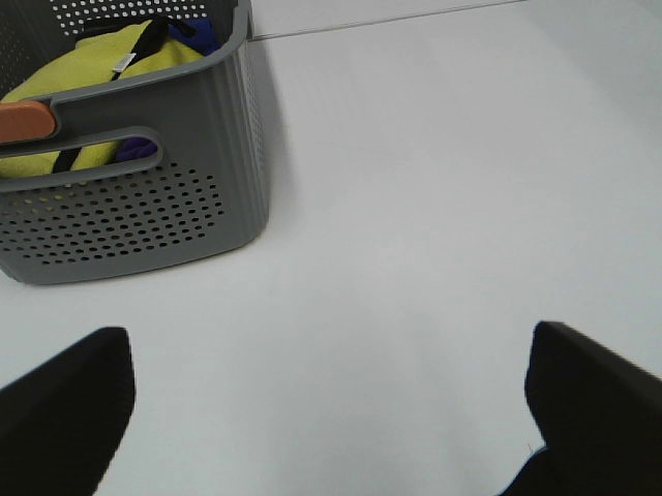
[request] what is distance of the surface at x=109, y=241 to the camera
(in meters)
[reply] approx. 0.39 m
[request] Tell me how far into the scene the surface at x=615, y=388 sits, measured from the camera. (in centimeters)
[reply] approx. 9 cm
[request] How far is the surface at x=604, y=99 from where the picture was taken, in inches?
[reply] approx. 22 in
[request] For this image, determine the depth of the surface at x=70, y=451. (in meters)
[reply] approx. 0.09 m
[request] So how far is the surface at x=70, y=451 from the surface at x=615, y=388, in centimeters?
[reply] approx. 10 cm
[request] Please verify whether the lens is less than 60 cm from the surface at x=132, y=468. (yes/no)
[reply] yes
